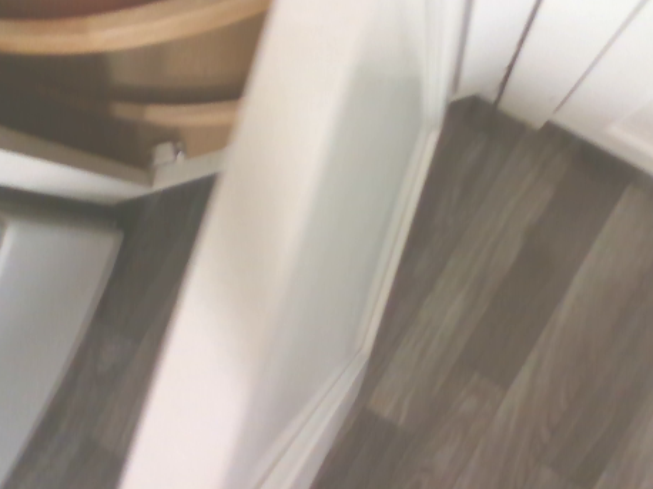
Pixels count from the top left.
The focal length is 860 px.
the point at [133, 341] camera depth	98.9 cm.
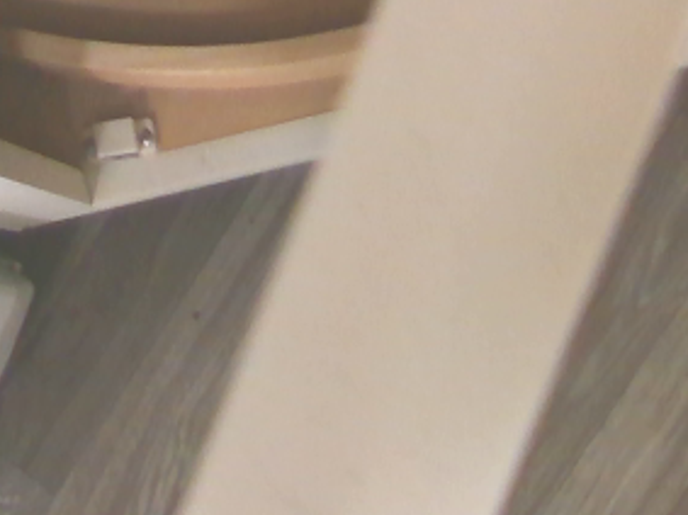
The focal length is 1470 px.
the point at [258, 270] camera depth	89.1 cm.
